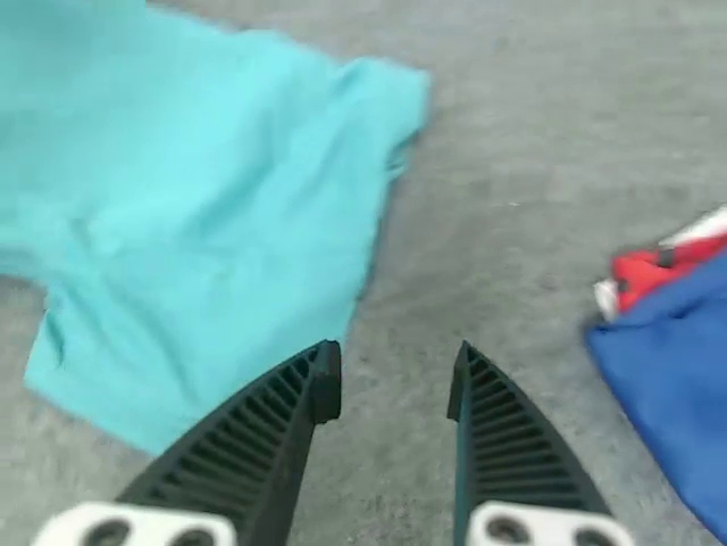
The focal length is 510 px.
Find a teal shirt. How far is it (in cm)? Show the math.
Location: (194, 216)
Edges: (122, 438), (220, 29)
Apparent size = √((220 − 122)² + (438 − 29)²) = 421 px
Actual size ≈ 20.2 cm
Depth = focal length × actual size / apparent size = 510 × 20.2 / 421 = 24.5 cm
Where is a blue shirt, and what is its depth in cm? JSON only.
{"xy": [670, 363], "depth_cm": 24.5}
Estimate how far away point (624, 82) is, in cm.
31.2
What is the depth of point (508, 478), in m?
0.087
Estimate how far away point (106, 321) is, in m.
0.232
